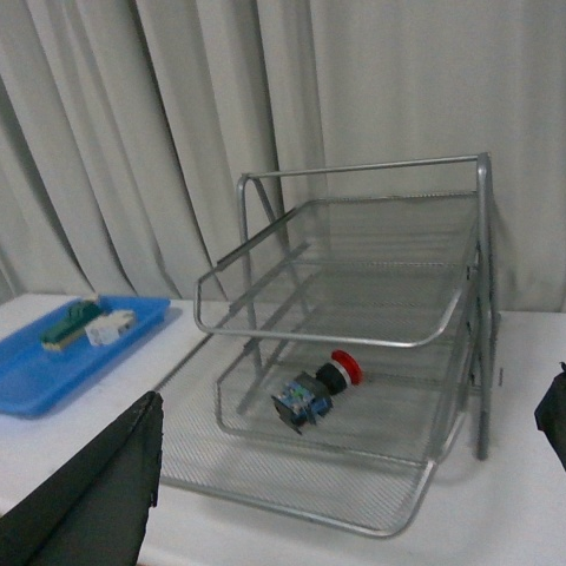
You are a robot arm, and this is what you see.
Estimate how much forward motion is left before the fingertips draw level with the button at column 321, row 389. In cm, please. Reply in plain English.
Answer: The forward offset of the button at column 321, row 389 from the gripper's fingertips along the tool axis is 31.2 centimetres.
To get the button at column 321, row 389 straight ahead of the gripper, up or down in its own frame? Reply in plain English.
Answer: For pointing at the button at column 321, row 389, the required vertical shift in the gripper's own frame is down.
